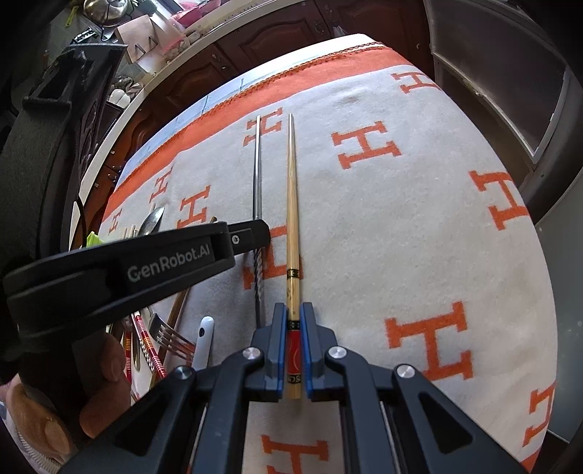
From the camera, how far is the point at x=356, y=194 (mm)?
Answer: 140 millimeters
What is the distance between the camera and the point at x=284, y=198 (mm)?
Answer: 165 millimeters
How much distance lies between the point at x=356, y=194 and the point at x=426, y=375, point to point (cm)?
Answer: 11.9 centimeters
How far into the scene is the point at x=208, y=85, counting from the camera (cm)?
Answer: 63.7 centimeters
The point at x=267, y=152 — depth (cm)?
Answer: 19.3 centimeters
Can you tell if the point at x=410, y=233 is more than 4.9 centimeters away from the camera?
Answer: yep
